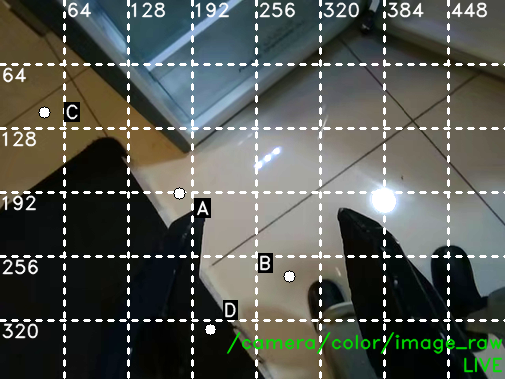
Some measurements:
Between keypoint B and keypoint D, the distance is 20.4 centimeters.
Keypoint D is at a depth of 68.0 centimeters.
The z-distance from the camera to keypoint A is 74.0 centimeters.
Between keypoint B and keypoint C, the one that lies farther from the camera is keypoint C.
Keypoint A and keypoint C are 44.6 centimeters apart.
